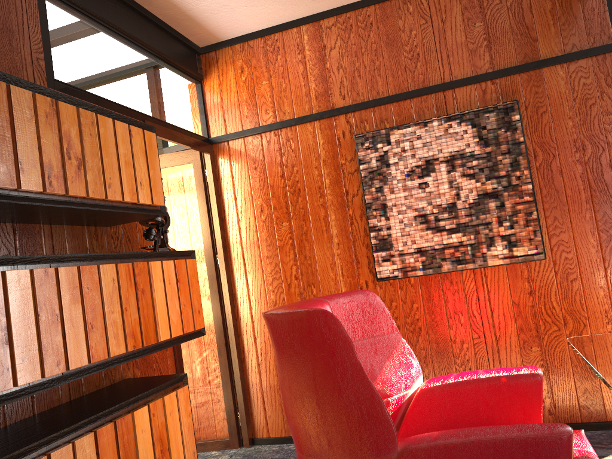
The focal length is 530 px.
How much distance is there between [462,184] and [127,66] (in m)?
1.89

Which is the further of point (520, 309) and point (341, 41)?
point (341, 41)

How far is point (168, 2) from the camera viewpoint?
9.44ft

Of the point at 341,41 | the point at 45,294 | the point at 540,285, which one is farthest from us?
the point at 341,41

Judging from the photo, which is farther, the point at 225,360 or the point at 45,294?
the point at 225,360

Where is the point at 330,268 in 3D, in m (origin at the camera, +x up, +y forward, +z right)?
(-0.24, 3.20, 0.15)

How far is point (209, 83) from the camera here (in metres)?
3.48

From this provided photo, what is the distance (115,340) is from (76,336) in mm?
181

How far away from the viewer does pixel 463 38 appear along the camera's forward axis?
3.00 metres

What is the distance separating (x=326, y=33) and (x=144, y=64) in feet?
3.63

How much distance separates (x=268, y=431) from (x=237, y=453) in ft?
0.75

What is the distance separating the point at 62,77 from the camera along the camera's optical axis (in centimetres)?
225

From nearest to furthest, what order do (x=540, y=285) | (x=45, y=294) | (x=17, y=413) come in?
(x=45, y=294) → (x=17, y=413) → (x=540, y=285)

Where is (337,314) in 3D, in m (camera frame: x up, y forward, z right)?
(-0.26, 1.64, 0.10)

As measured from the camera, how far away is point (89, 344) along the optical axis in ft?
5.50

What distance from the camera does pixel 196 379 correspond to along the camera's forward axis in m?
3.36

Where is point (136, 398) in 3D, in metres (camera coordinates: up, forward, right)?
(-0.60, 1.88, -0.60)

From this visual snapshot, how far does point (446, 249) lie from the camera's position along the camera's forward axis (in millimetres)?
2938

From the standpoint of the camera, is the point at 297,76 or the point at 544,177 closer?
the point at 544,177

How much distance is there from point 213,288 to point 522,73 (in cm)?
221

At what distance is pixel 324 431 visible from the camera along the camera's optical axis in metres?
1.26

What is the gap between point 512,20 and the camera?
9.58 ft

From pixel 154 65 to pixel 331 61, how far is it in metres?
1.04
